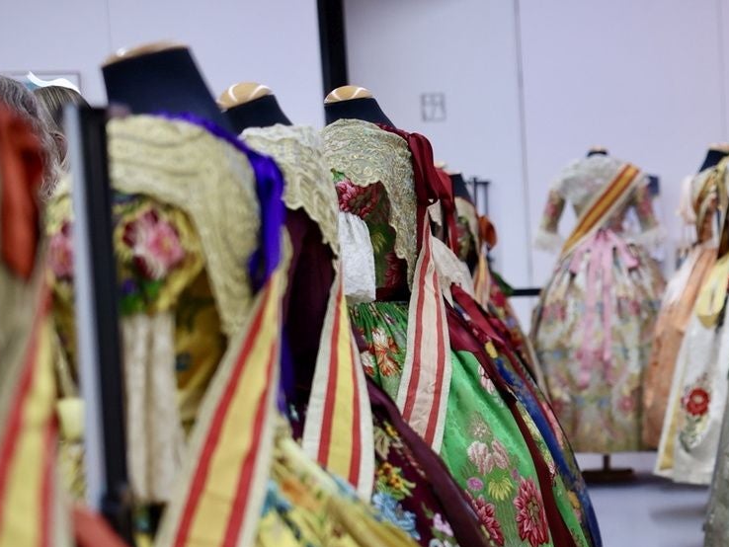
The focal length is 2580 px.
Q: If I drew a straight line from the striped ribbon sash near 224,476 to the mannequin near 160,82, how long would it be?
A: 0.80 m.
